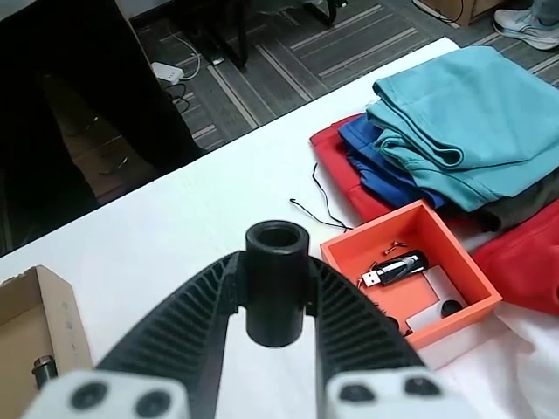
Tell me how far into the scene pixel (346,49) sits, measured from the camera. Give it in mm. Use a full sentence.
Along the camera's viewing axis, pixel (346,49) is 1483 mm out.
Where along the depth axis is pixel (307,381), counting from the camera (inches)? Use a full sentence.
Pixel (307,381) has a depth from the camera of 12.6 in.
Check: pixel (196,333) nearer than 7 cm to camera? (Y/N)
N.
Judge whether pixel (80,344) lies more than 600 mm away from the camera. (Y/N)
N.
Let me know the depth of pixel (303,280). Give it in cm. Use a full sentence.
The z-distance from the camera to pixel (303,280) is 13.0 cm.
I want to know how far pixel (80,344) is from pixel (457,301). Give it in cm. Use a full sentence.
The real-world distance between pixel (80,344) and pixel (457,301) is approximately 32.8 cm.
